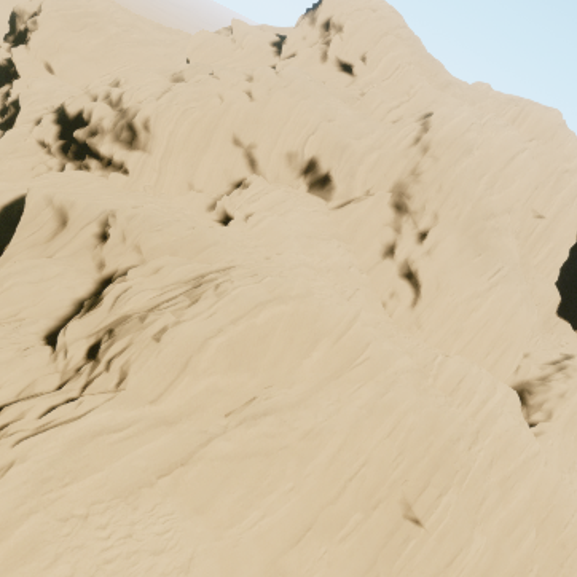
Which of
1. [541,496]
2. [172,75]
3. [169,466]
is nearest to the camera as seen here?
[169,466]

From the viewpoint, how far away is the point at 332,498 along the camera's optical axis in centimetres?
2035

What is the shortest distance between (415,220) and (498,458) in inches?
658

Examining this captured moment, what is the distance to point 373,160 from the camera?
35.0m

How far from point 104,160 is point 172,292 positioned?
20.4 meters

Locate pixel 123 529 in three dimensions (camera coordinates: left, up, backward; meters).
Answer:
(4.50, -6.70, -13.95)

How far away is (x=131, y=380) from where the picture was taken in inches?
669

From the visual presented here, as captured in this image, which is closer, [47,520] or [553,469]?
[47,520]

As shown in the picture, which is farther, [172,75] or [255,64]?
[255,64]

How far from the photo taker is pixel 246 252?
90.0 feet

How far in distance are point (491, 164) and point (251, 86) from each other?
60.3 ft

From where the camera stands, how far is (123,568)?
1310 centimetres

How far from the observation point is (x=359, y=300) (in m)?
29.2

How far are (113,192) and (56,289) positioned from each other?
9963mm

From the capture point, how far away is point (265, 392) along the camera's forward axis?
1993 cm

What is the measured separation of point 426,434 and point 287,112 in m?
22.0

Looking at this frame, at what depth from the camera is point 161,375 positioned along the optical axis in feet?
56.8

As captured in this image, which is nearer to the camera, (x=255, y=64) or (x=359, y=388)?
(x=359, y=388)

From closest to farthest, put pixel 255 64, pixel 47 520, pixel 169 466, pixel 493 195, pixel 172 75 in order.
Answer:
pixel 47 520
pixel 169 466
pixel 493 195
pixel 172 75
pixel 255 64

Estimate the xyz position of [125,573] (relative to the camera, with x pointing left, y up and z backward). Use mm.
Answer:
(4211, -7422, -13011)

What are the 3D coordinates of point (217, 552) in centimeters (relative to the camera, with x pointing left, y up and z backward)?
(212, -801, -1492)

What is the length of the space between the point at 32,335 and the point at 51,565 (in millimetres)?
11469

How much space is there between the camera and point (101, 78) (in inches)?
2086
